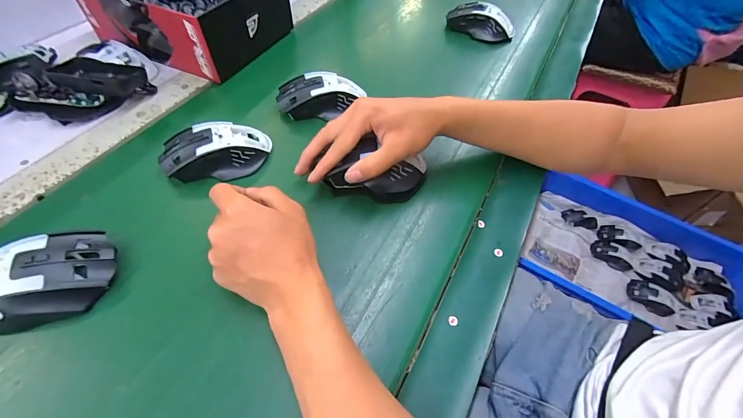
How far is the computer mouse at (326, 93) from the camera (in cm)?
44.3
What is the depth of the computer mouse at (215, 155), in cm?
37.8
